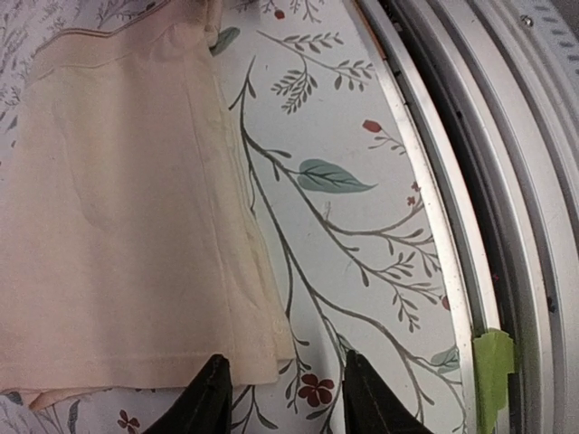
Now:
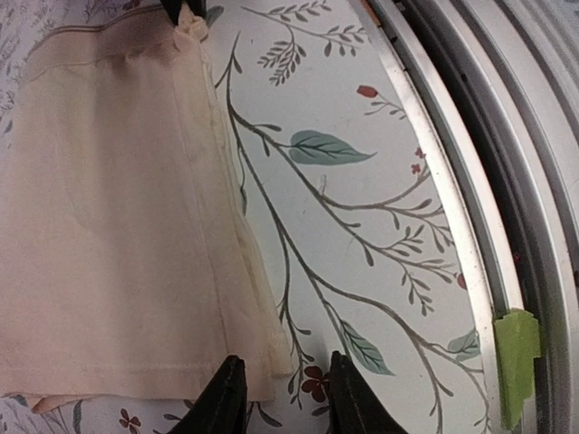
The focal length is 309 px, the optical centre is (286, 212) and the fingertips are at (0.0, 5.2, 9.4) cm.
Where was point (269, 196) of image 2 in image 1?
[277, 218]
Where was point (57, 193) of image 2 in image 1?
[64, 189]
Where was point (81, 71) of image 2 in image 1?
[91, 74]
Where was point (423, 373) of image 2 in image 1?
[408, 384]
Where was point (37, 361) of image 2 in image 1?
[37, 355]
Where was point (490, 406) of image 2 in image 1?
[467, 415]
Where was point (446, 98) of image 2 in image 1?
[442, 133]
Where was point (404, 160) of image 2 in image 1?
[401, 192]
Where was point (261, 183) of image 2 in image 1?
[270, 205]
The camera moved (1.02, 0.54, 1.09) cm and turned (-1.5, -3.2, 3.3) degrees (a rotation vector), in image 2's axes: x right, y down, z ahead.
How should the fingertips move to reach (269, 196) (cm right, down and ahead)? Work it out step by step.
In image 1: (277, 218)
Lens distortion: small
Without the rotation = (277, 218) rotated by (1.5, 3.2, -3.3) degrees = (294, 210)
Disparity in x = 294 - 269 = 25 px
Pixels from centre = 294 - 286 = 8 px
Depth = (focal length * move right - pixels from centre * move ahead) / disparity = (309 * 1.02 - 8 * 1.09) / 25 = (315.18 - 8.72) / 25 = 306.46 / 25 = 12.3 cm
Right of the camera = (x - centre x) * depth / focal length = (269 - 286) * 12.3 / 309 = -0.7 cm
Down from the camera = (y - centre y) * depth / focal length = (196 - 212) * 12.3 / 309 = -0.6 cm
Offset = (right, down, depth) - fingertips = (-0.7, -0.6, 12.3) - (0.0, 5.2, 9.4) = (-0.7, -5.8, 2.9) cm
Is that point where the fingertips would close? no
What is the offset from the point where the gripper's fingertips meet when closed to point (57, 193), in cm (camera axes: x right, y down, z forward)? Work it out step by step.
In image 1: (64, 189)
Lens distortion: too large to triangulate
Depth by eye: about 14.4 cm
Right of the camera: about -13.2 cm
Down from the camera: about -1.1 cm
Offset = (right, down, depth) - fingertips = (-13.2, -1.1, 14.4) - (0.0, 5.2, 9.4) = (-13.2, -6.3, 5.0) cm
Is that point where the fingertips would close? no
